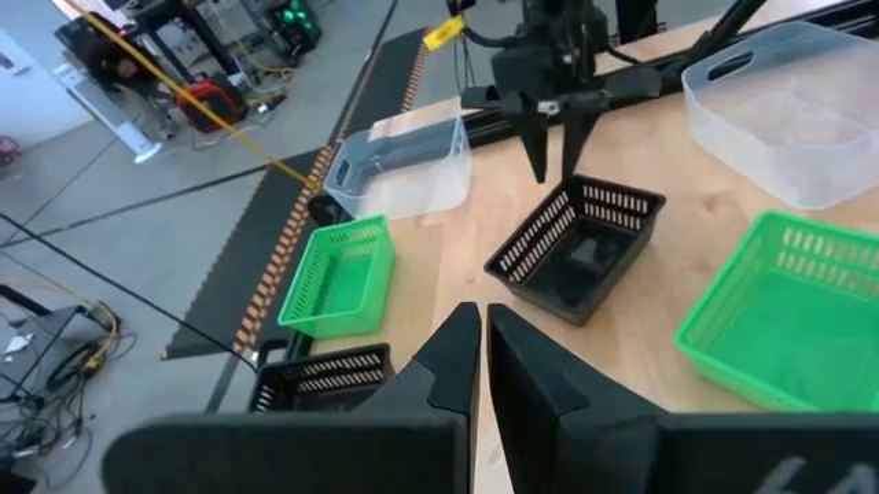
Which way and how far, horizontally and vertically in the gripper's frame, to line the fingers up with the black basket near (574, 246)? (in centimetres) 13.3 centimetres to the right; 10.6 centimetres down
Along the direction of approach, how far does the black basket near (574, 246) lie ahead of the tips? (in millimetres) 366 millimetres
